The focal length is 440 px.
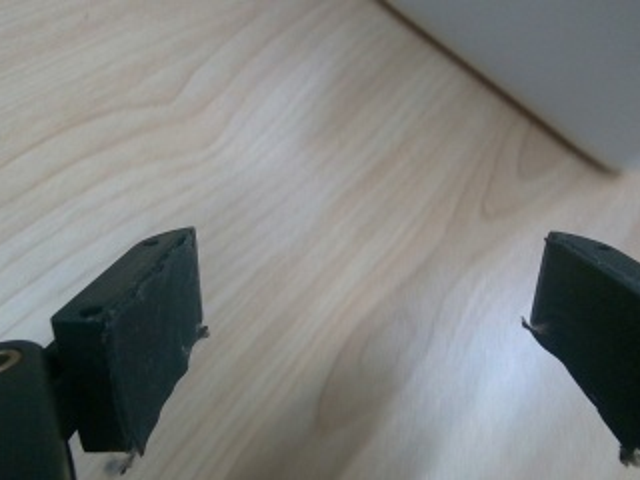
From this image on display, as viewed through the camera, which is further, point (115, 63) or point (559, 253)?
point (115, 63)

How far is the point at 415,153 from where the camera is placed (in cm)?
17.4

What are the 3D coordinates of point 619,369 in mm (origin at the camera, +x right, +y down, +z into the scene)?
(52, 22, 74)

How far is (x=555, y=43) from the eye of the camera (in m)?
0.164

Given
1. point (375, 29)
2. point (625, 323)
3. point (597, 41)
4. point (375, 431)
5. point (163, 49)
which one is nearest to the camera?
point (625, 323)

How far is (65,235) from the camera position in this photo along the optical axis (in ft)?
0.455

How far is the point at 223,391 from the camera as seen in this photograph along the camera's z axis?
125 millimetres

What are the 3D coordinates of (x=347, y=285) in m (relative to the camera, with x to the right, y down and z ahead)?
(0.009, 0.015, 0.145)

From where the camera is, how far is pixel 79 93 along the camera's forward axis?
0.163 m

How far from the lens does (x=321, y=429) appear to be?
125 millimetres

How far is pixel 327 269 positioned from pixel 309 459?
0.058 m

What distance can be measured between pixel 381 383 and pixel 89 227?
0.345ft

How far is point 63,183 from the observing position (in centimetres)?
14.7

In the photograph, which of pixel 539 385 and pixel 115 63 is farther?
pixel 115 63

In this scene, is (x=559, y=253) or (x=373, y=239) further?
(x=373, y=239)

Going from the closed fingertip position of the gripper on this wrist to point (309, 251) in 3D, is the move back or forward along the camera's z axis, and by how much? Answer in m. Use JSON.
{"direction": "forward", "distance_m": 0.035}

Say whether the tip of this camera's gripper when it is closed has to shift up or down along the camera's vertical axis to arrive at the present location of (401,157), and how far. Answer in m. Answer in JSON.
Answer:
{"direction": "up", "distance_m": 0.040}

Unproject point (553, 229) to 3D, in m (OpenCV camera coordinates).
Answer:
(0.091, -0.004, 0.168)

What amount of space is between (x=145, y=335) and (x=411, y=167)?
0.125 m

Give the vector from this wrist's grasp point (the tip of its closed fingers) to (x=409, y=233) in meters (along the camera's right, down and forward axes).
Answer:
(0.021, -0.010, 0.044)

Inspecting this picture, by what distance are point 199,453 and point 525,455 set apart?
9.6 centimetres

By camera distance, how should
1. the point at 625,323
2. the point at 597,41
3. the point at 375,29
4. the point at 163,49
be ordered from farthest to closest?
the point at 375,29, the point at 163,49, the point at 597,41, the point at 625,323

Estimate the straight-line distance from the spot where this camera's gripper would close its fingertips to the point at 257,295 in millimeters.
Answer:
42

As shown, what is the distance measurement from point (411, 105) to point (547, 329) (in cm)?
12.0

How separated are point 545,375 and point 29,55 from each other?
221 mm

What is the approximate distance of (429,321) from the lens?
0.144m

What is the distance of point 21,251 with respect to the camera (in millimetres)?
135
